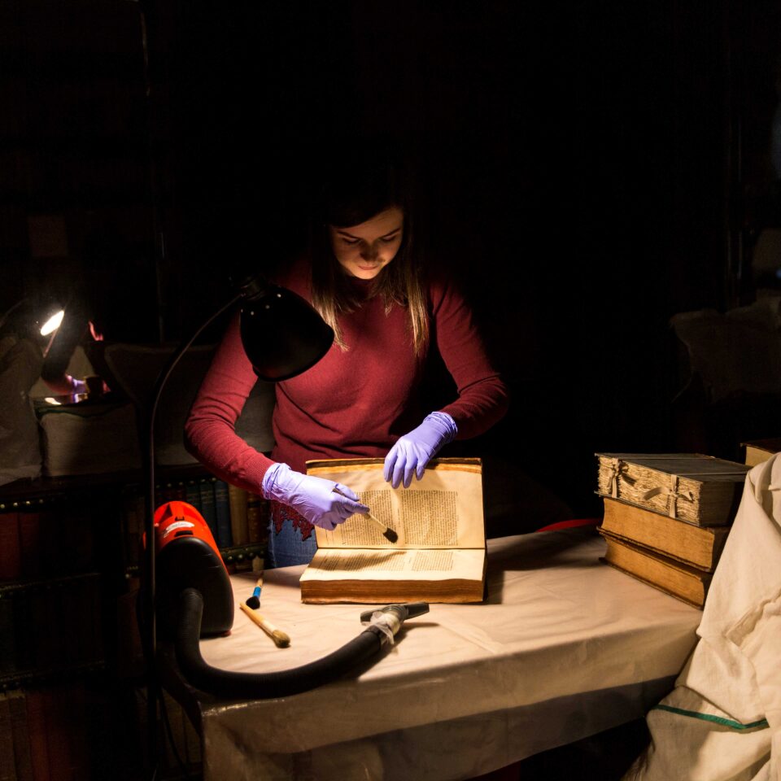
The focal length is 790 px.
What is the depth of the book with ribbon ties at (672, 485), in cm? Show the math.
Opposite edges: (597, 465), (739, 499)
Physical span across the line of sight ≈ 28.0 cm
Apparent span = sqrt((739 - 597)^2 + (499 - 465)^2) = 146 px
Distance = focal length * physical span / apparent span = 790 * 28.0 / 146 = 151.5 cm
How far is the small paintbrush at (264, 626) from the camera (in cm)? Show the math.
Opposite edges: (243, 602), (288, 647)
Physical span across the line of sight ≈ 10.5 cm
Apparent span = sqrt((288 - 243)^2 + (647 - 602)^2) = 64 px
Distance = focal length * physical span / apparent span = 790 * 10.5 / 64 = 129.6 cm
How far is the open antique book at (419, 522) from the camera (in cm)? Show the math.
Opposite edges: (299, 578), (485, 578)
Physical span across the line of sight ≈ 36.9 cm
Apparent span = 485 - 299 = 186 px
Distance = focal length * physical span / apparent span = 790 * 36.9 / 186 = 156.7 cm
